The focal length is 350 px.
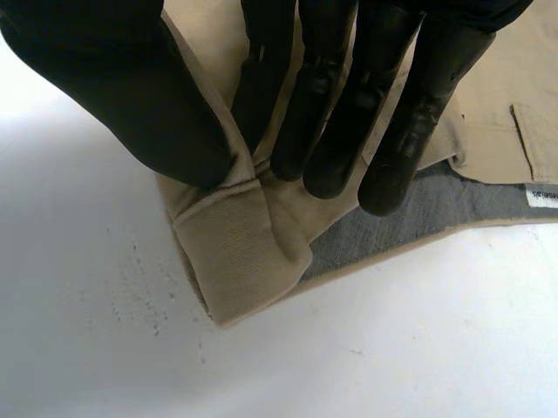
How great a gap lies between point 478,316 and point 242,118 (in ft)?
0.526

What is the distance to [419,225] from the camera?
177mm

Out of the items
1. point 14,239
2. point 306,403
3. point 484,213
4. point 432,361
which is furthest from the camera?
point 484,213

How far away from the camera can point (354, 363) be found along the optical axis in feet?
0.477

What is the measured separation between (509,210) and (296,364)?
16.5cm

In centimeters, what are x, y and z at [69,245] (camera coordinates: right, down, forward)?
(-6.8, 1.3, 11.3)

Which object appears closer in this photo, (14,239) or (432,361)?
(14,239)

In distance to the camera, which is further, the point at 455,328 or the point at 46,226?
the point at 455,328

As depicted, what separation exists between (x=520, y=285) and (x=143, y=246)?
0.212 meters

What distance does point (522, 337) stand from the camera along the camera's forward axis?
19.4 centimetres

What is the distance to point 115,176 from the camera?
0.123 m

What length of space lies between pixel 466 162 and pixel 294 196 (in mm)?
124

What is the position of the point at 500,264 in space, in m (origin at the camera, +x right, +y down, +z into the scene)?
(0.131, 0.034, 0.200)

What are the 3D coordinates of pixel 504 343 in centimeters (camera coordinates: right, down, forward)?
(12.5, 7.6, 18.7)

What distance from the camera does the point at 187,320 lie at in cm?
12.2

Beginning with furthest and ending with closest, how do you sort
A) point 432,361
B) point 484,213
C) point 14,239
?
1. point 484,213
2. point 432,361
3. point 14,239

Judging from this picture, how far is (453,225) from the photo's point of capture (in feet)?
0.610

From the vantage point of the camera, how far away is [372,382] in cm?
14.7

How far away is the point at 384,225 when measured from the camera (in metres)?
0.169

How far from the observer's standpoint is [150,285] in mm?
120

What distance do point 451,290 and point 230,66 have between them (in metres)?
0.157

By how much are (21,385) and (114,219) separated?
0.055 metres

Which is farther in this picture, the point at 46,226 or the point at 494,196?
the point at 494,196
